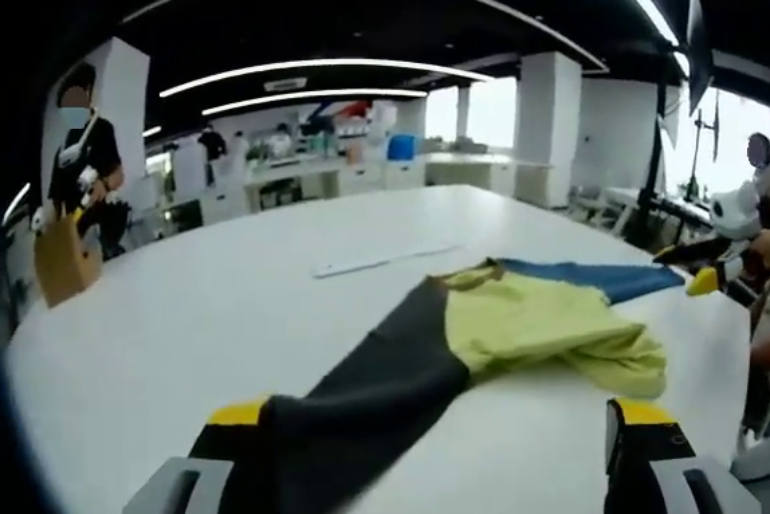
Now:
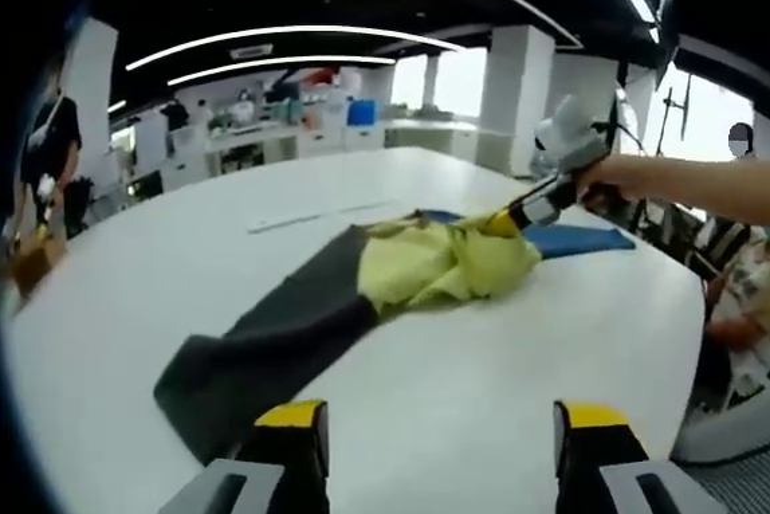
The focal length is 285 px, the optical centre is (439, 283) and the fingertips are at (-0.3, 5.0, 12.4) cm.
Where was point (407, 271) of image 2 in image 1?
[494, 328]
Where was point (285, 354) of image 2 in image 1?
[384, 421]
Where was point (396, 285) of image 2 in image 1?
[486, 344]
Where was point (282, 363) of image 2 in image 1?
[381, 429]
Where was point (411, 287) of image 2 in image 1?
[503, 347]
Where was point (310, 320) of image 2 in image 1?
[406, 383]
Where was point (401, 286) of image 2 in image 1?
[491, 345]
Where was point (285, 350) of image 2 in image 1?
[384, 417]
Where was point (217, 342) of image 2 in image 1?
[305, 406]
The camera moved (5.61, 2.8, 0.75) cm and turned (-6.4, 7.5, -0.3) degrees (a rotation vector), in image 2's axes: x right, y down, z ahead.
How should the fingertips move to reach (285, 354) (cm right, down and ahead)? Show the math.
In image 1: (384, 421)
Lens distortion: too large to triangulate
Depth ≈ 20.4 cm
Right of the camera ≈ -12.7 cm
Down from the camera ≈ 5.9 cm
Offset = (right, down, depth) - fingertips = (-12.7, 5.9, 20.4) - (-0.3, 5.0, 12.4) = (-12.4, 0.9, 8.0) cm
Is that point where the fingertips would close? no
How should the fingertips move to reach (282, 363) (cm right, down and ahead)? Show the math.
In image 1: (381, 429)
Lens distortion: too large to triangulate
Depth ≈ 20.1 cm
Right of the camera ≈ -12.9 cm
Down from the camera ≈ 6.5 cm
Offset = (right, down, depth) - fingertips = (-12.9, 6.5, 20.1) - (-0.3, 5.0, 12.4) = (-12.6, 1.5, 7.7) cm
Is that point where the fingertips would close? no
